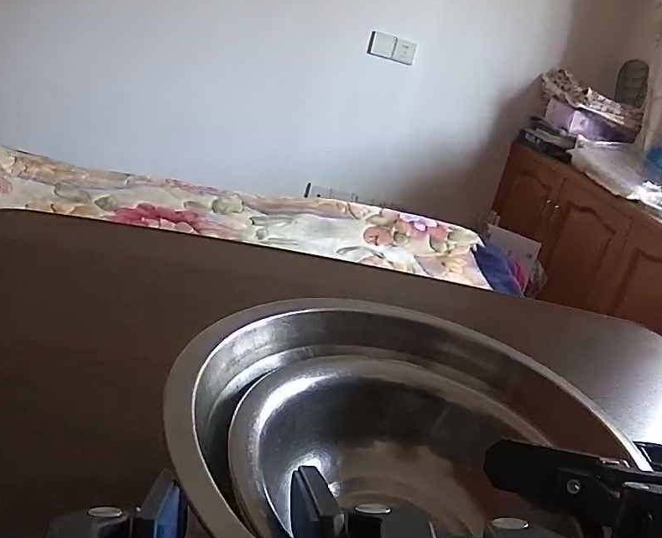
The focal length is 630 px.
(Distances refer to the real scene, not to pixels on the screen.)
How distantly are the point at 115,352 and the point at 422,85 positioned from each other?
6.844ft

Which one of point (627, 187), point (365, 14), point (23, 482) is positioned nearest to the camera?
point (23, 482)

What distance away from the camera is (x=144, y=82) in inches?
78.41

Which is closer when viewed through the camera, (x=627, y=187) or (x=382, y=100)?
(x=627, y=187)

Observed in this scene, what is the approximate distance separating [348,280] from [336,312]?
0.857 ft

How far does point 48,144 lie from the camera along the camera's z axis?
198.7 cm

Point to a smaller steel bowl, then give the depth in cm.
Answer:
(373, 425), 22.5 cm

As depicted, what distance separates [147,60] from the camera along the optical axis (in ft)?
6.44

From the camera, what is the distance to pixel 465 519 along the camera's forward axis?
215 mm

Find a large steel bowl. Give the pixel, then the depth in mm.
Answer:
[407,336], 238 mm

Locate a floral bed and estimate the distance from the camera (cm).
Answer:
[153,200], 129.9 cm

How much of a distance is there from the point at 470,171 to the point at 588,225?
60.1 cm

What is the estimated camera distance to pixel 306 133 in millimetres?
2200

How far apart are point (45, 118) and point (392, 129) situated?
48.21 inches

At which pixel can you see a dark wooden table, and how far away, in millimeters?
(36, 344), 302 millimeters

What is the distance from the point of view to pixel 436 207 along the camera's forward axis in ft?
7.99

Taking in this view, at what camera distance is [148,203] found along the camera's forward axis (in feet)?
4.15

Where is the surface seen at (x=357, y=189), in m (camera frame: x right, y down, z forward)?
(0.103, -0.297, 2.335)

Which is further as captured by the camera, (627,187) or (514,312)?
(627,187)

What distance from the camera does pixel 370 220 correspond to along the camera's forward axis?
150.5cm

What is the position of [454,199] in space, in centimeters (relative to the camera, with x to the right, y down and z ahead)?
(48.7, -27.7, 243.5)
